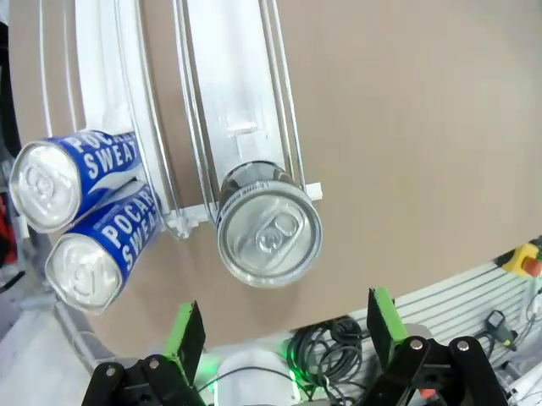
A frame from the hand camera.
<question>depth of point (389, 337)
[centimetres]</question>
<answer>10.3cm</answer>
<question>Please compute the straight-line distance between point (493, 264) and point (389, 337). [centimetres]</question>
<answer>63.6cm</answer>
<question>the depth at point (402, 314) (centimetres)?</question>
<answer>55.3cm</answer>
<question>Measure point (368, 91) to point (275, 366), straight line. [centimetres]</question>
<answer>44.6cm</answer>
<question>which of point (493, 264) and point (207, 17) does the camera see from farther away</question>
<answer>Point (493, 264)</answer>
